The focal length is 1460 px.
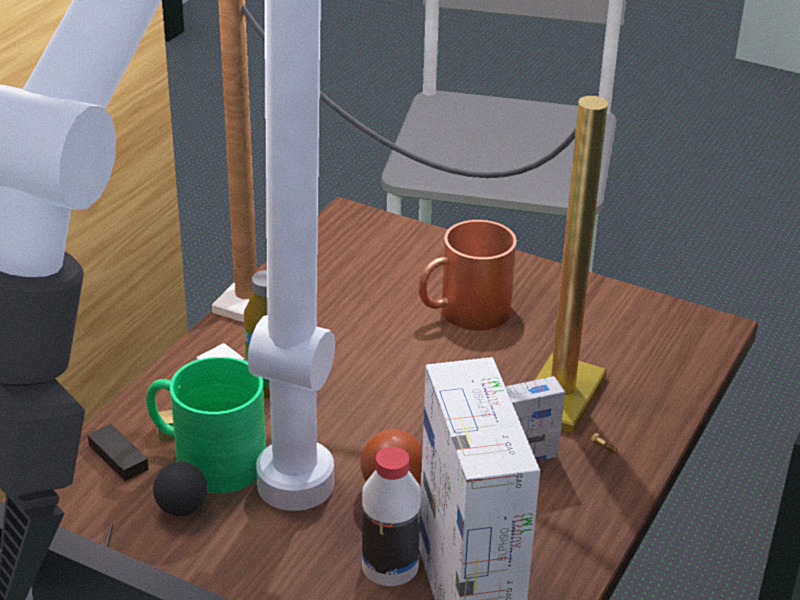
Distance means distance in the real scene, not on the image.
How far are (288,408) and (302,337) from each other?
83 millimetres

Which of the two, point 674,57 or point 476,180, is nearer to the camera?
point 476,180

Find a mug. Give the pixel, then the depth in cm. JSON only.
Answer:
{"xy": [215, 434], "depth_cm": 142.6}

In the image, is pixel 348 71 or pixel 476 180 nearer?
pixel 476 180

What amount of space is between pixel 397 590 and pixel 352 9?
11.456 ft

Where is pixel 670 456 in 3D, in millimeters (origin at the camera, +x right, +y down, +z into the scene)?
(283, 164, 1530)

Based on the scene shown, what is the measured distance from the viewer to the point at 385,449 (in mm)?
1325

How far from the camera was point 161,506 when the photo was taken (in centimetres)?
142.2

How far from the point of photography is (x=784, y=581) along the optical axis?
0.922 m

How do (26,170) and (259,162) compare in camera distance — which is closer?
(26,170)

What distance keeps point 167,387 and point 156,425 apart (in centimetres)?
5.8

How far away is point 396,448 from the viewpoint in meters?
1.326

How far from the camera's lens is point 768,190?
377.7cm

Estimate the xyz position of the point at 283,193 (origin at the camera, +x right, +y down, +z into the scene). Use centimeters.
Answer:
(-10.1, -9.2, 126.7)

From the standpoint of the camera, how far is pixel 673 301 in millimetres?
1761

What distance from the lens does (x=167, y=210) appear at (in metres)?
2.094

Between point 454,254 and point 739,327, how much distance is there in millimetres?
353

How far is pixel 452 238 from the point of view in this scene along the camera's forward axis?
1.707m
